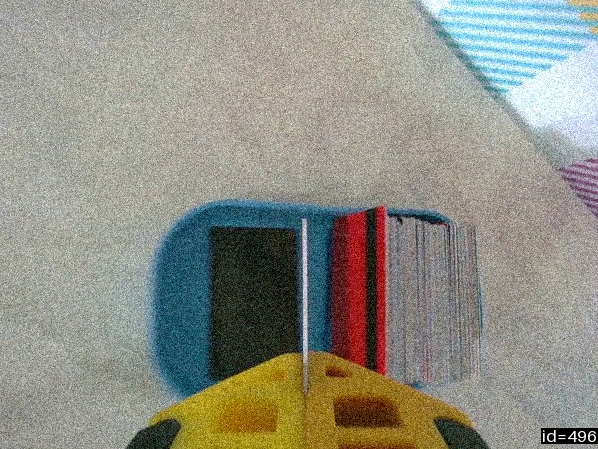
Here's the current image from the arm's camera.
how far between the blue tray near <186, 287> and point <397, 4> 0.267 m
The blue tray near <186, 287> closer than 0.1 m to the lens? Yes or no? no
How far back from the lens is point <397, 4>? 0.316 m
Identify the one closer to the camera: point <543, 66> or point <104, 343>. point <104, 343>
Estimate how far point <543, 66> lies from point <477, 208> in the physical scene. 0.121 m
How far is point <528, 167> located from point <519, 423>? 0.205 m
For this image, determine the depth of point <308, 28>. 0.283 m
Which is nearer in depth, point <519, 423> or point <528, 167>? point <519, 423>
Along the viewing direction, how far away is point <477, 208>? 0.314 m
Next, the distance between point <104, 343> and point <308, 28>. 0.239 m
